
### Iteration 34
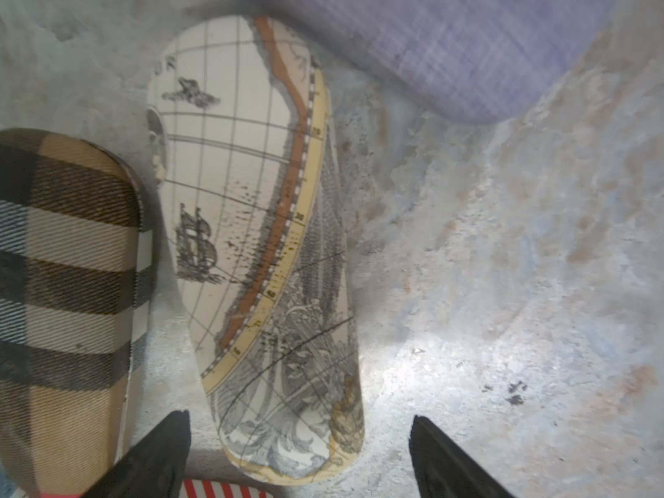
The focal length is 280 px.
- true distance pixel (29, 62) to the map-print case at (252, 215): 124 millimetres
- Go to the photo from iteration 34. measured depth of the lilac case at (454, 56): 87 millimetres

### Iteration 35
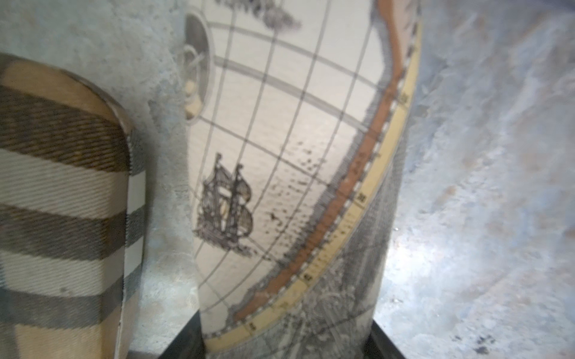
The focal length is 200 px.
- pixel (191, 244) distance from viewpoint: 99 millimetres
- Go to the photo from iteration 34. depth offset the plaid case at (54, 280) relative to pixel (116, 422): -26 millimetres

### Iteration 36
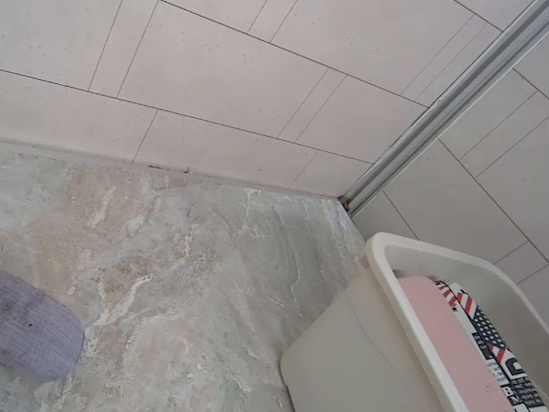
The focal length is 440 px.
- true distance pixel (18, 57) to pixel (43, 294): 245 millimetres
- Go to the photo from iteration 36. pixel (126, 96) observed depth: 513 millimetres
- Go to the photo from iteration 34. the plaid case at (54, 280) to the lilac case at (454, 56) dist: 146 millimetres
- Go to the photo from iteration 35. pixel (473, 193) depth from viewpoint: 78 millimetres
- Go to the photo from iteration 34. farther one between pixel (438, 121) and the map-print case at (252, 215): pixel (438, 121)
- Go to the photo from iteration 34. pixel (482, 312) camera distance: 122 millimetres
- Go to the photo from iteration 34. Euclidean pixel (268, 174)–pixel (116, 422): 126 millimetres
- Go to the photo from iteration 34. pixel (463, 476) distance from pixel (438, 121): 103 millimetres
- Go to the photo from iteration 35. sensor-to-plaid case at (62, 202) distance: 63 millimetres
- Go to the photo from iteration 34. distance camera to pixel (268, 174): 77 millimetres
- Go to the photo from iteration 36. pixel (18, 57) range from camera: 417 millimetres
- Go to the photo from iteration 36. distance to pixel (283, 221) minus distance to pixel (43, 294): 349 millimetres
